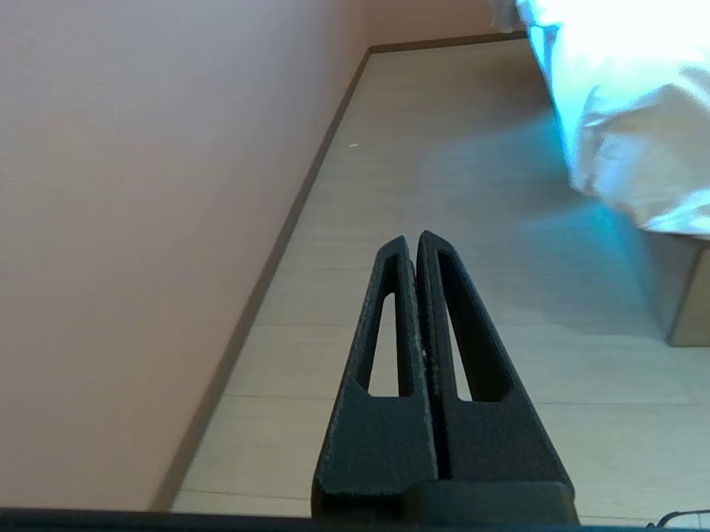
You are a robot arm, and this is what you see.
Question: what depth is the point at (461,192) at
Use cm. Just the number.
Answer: 145

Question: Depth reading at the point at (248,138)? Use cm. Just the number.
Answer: 117

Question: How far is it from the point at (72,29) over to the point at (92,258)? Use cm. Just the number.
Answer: 31

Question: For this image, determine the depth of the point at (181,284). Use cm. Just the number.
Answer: 89

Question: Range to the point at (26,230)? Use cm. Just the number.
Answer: 58

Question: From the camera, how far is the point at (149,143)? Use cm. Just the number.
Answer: 80

